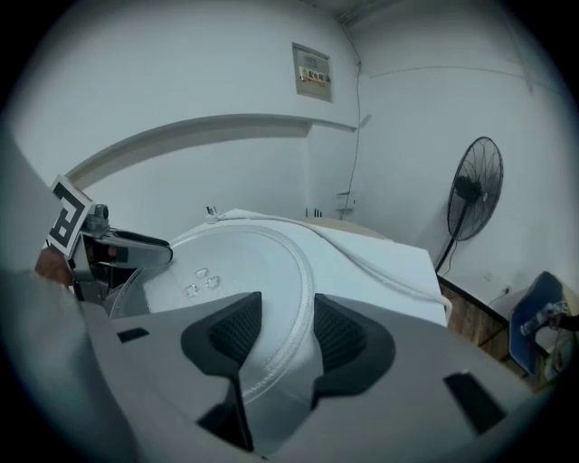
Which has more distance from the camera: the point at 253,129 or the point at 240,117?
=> It's the point at 253,129.
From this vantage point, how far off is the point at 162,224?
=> It's roughly 84.6 centimeters from the lens.
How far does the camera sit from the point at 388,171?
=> 121.9 centimeters from the camera.
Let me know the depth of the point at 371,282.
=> Maybe 13.0 centimeters.
